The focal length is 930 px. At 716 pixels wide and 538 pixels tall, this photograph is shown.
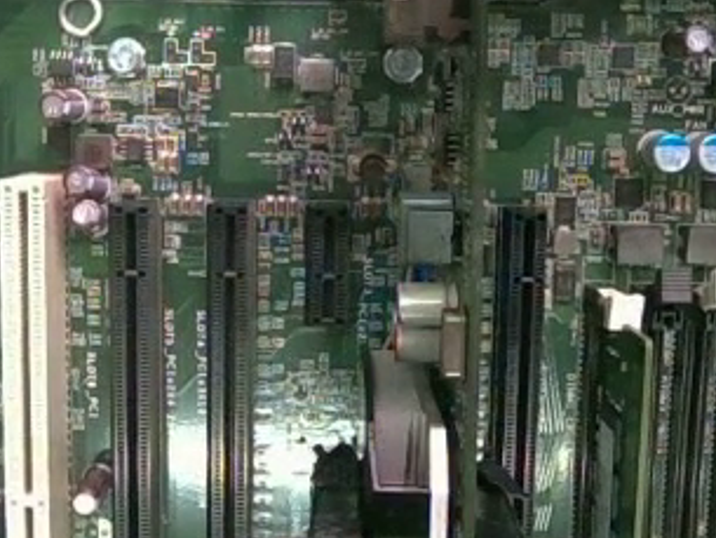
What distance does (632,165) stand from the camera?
0.647 ft

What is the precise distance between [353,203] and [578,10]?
6.3cm

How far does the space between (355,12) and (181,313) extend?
0.07 meters

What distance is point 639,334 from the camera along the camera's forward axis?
0.17 meters

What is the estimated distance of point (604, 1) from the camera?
191mm

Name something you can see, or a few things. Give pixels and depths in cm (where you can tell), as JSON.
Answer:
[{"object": "gpu", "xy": [404, 445]}, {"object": "green motherboard", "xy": [271, 118], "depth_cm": 19.5}]

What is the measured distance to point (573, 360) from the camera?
0.669ft

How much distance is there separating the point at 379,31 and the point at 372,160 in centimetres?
2.7

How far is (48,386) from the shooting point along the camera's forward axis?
7.63 inches

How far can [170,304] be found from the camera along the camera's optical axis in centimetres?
20.1

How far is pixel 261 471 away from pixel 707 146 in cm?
11.8

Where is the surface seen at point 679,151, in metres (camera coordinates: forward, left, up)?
(0.189, -0.066, 0.024)

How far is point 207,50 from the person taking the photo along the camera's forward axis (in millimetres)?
192

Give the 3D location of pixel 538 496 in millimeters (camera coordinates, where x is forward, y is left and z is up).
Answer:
(208, -40, -50)

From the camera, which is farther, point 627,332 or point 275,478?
point 275,478

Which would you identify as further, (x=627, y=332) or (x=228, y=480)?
(x=228, y=480)

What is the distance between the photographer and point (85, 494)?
7.82 inches
